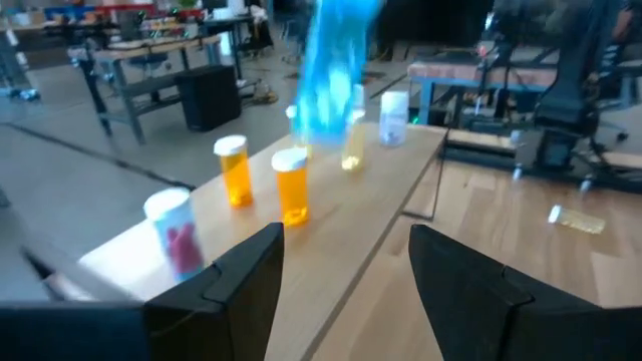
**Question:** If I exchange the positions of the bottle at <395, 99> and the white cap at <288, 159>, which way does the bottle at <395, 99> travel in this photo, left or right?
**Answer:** left

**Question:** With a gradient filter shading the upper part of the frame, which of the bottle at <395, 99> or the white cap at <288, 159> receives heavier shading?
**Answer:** the bottle

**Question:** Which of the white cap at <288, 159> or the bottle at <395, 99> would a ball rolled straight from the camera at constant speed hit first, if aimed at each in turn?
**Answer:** the white cap

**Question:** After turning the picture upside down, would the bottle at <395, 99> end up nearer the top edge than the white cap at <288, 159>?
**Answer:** no

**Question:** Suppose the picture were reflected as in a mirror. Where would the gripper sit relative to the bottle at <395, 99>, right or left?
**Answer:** right

